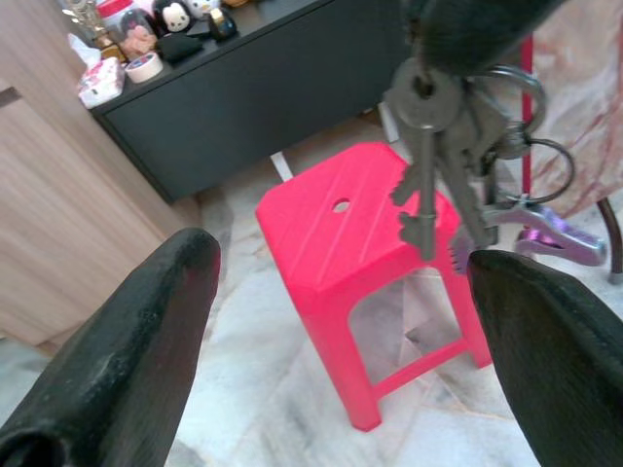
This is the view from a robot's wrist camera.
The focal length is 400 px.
Operator: Depth check: which is nearer the camera, pixel (459, 406) or pixel (395, 309)?
Robot: pixel (459, 406)
Operator: Now determine: pixel (201, 76) or pixel (550, 403), which is farther from the camera?
Robot: pixel (201, 76)
Operator: Please tell me the depth of pixel (608, 435) as seen from the camera. A rough figure will do. Say it as you would aloud.
Robot: sixty-one millimetres
